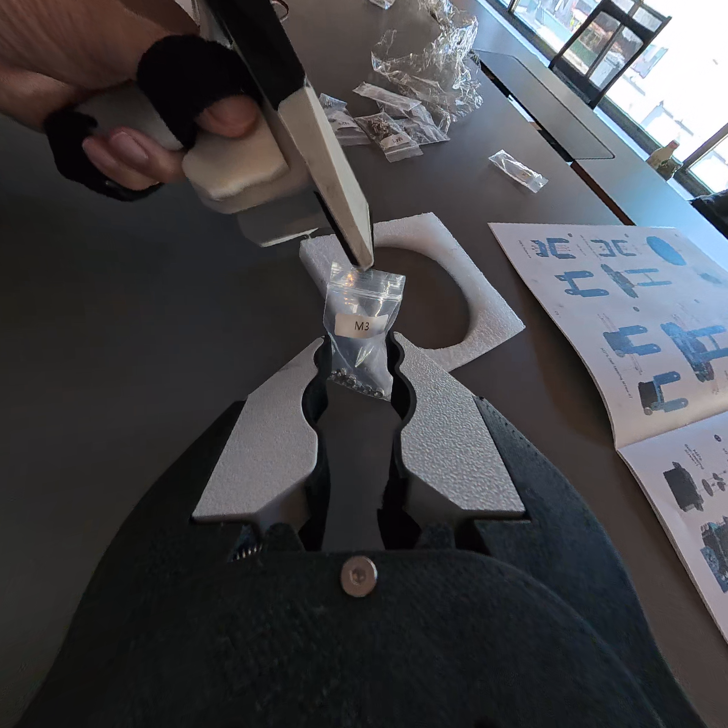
sensor-to-spot at (151,164) distance: 130 millimetres
the dark table at pixel (118,315)–the open instruction booklet at pixel (590,315) distance: 321 millimetres
line length the white foam sheet at pixel (484,311) to the spot at (73,592): 245 millimetres
distance camera to the white foam sheet at pixel (484,311): 211 millimetres
depth at the dark table at pixel (118,315): 160 millimetres
closer one (the open instruction booklet at pixel (590,315), the spot at (449,11)): The open instruction booklet at pixel (590,315)
farther of the spot at (46,200) and the spot at (73,592): The spot at (46,200)
